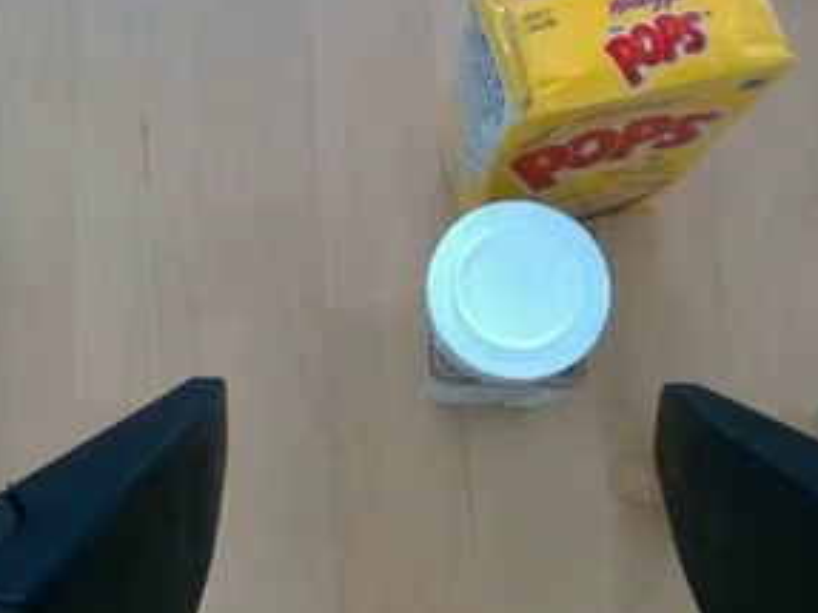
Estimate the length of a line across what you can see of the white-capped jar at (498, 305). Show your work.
Actual size ≈ 4.3 cm
Opposite edges: (428, 305), (608, 305)
Size in pixels = 608 − 428 = 180 px
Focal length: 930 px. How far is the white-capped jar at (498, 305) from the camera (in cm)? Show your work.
Distance from the camera = focal length × actual size ÷ size in pixels = 930 × 4.3 ÷ 180 = 22.2 cm
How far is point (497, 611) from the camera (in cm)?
30.9
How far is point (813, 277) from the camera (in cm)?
32.8
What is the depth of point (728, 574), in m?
0.089
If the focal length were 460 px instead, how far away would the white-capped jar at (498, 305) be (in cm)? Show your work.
Distance from the camera = focal length × actual size ÷ size in pixels = 460 × 4.3 ÷ 180 = 11.0 cm
